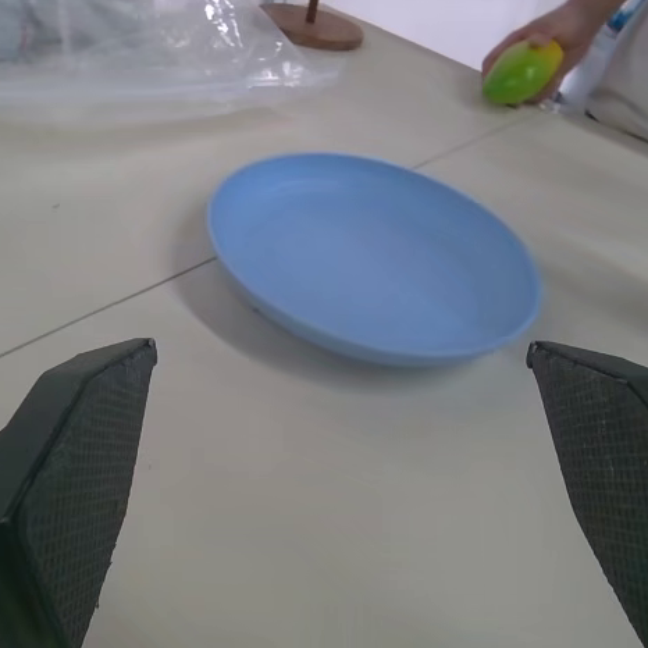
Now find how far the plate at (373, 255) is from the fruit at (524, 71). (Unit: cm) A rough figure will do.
approx 41 centimetres
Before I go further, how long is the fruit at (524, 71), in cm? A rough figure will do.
Roughly 10 centimetres at its longest.
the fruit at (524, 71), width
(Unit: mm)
Around 56 millimetres across.
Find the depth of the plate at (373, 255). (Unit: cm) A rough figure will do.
I'd say 33 centimetres.
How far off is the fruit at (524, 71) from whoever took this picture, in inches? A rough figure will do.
The depth is 23 inches.
